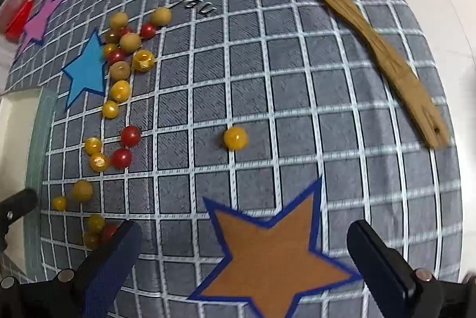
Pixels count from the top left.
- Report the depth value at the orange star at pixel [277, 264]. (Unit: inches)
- 7.9 inches
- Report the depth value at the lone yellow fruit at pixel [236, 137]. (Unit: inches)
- 8.3 inches
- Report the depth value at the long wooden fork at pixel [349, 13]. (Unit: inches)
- 8.5 inches
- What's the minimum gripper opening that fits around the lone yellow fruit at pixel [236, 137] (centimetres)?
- 2.3 centimetres
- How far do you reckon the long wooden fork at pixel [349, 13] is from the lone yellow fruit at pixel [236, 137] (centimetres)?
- 18.2 centimetres
